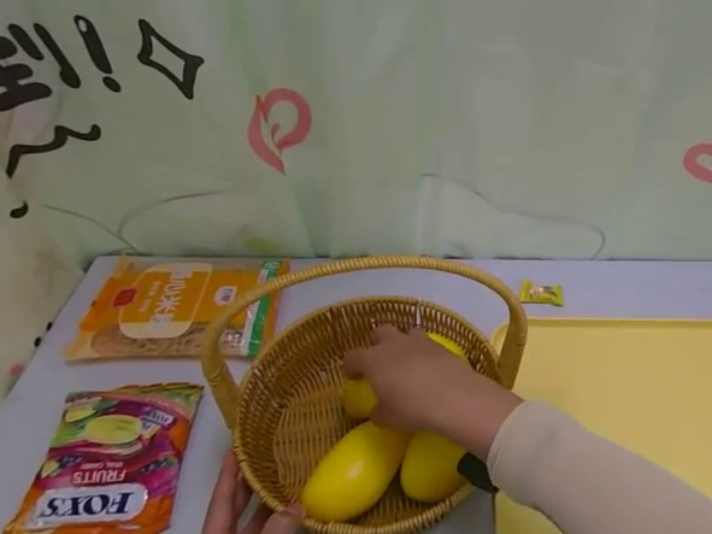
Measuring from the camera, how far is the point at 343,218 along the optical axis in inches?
29.20

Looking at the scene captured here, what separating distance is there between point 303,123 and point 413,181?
0.144 metres

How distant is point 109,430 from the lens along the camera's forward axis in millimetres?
637

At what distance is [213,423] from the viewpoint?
0.661 metres

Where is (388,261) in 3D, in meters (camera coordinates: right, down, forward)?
(0.022, -0.004, 0.412)

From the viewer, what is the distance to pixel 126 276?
0.776 meters

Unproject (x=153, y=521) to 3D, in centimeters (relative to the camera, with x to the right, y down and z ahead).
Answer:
(-17.2, 24.7, 59.6)

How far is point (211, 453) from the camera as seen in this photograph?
0.642 meters

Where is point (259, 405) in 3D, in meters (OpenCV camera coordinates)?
(-0.090, 0.148, 0.625)

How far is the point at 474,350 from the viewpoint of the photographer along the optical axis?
2.026 ft

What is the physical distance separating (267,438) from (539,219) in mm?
411

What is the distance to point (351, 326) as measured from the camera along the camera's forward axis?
0.674 metres

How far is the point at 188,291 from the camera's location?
2.407ft

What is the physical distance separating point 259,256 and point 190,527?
340 mm

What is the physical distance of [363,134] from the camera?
2.142 ft

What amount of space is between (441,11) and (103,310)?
0.522 metres

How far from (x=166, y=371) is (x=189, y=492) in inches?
5.97

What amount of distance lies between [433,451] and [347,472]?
0.253ft
